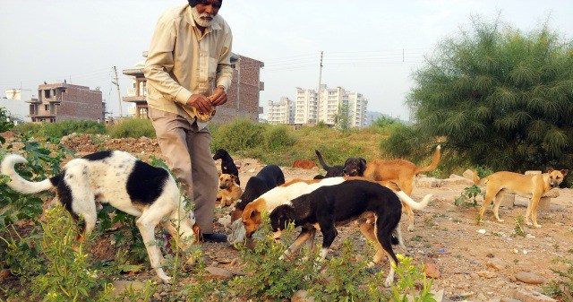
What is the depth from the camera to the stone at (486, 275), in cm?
431.2
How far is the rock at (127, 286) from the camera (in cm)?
316.2
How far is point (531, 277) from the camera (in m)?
4.121
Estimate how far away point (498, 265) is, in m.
4.590
